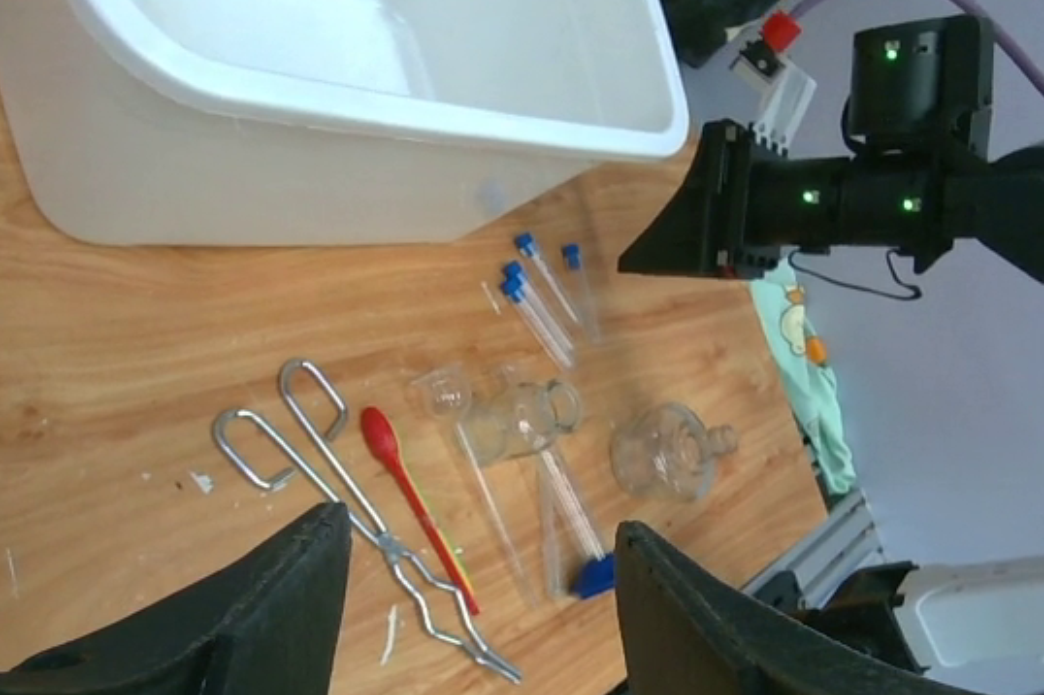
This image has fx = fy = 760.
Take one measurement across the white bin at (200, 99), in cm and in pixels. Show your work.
Actual size ≈ 34.6 cm
Edges: (4, 99), (684, 99)
Apparent size = 684 − 4 = 680 px
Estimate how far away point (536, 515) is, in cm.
53.2
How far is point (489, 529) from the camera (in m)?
0.503
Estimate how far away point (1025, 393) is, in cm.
73.4
